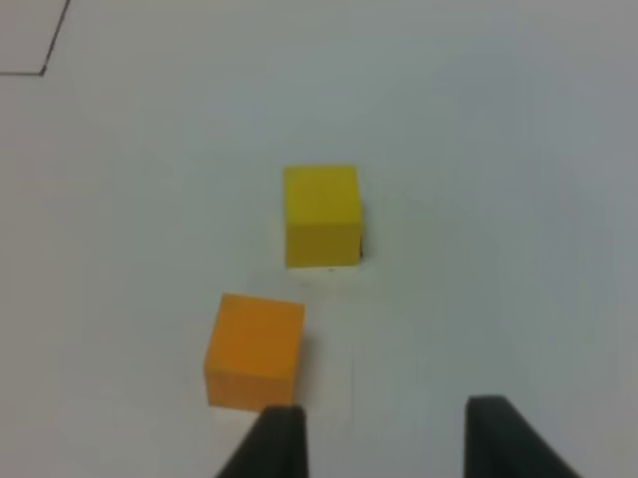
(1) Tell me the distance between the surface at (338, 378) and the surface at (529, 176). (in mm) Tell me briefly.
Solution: Roughly 186 mm in a straight line.
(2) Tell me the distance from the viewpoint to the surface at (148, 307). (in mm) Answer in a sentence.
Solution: It's 410 mm away.
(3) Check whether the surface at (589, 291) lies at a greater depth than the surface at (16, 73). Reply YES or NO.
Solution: NO
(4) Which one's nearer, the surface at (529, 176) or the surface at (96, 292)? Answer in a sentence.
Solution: The closer one is the surface at (96, 292).
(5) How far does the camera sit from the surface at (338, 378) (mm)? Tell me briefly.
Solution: Somewhere near 385 mm.
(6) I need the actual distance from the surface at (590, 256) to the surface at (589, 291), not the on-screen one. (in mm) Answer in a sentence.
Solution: I get 25 mm.
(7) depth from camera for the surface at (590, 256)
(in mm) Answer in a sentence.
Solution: Its depth is about 438 mm.
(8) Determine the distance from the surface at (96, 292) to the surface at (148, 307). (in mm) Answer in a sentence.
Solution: They're about 29 mm apart.
